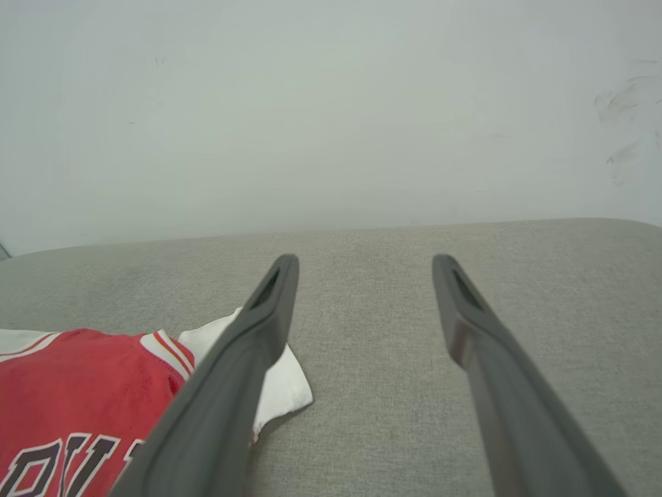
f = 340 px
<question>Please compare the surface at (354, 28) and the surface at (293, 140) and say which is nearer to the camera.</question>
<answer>the surface at (354, 28)</answer>
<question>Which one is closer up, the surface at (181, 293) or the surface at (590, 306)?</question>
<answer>the surface at (590, 306)</answer>
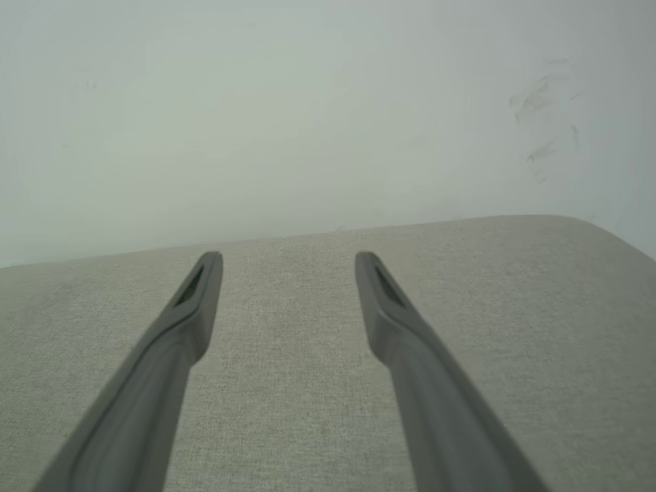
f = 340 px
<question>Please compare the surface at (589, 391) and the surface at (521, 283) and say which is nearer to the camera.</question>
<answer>the surface at (589, 391)</answer>
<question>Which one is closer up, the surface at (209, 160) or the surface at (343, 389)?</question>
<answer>the surface at (343, 389)</answer>
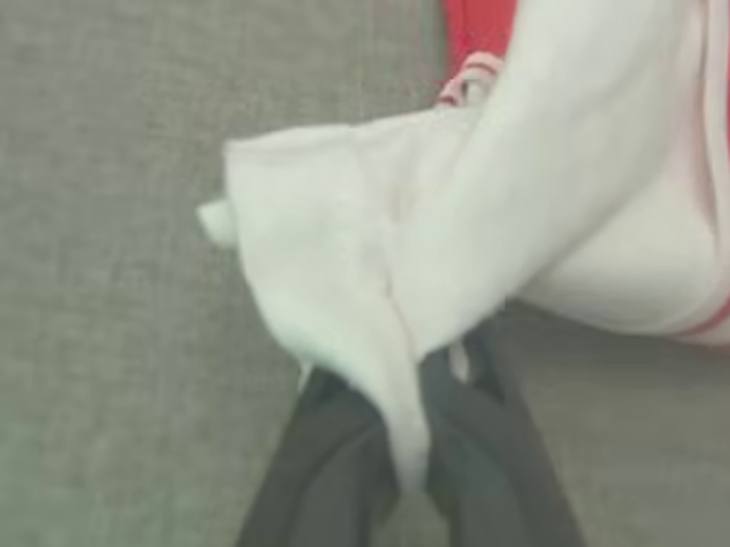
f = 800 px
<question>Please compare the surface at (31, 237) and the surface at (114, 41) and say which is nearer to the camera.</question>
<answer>the surface at (31, 237)</answer>
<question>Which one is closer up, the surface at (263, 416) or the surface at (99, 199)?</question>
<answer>the surface at (263, 416)</answer>
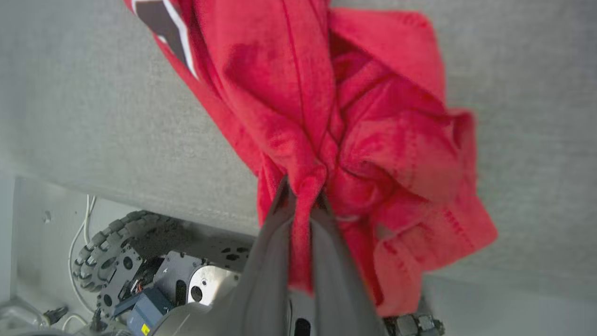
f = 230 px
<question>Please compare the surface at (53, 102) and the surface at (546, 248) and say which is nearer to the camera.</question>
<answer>the surface at (546, 248)</answer>
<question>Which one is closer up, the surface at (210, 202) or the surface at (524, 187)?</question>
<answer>the surface at (524, 187)</answer>
